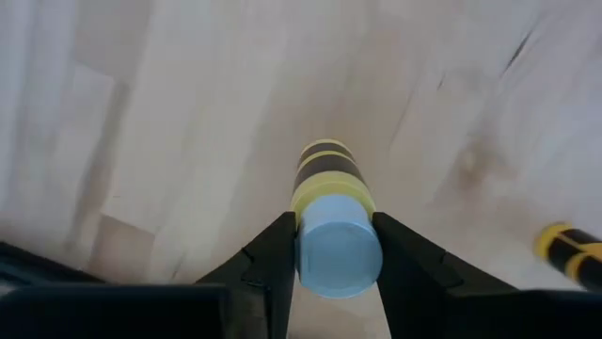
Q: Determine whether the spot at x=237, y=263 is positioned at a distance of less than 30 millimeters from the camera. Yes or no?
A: no
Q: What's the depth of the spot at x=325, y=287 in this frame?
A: 90 millimeters
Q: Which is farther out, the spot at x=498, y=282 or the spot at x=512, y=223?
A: the spot at x=512, y=223
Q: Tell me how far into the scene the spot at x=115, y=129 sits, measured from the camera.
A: 227 millimeters
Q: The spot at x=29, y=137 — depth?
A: 231 millimeters
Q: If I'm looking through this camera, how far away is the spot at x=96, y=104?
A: 223 millimeters
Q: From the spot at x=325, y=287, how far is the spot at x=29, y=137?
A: 266 millimeters
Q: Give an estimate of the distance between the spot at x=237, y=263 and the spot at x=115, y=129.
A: 211 millimeters
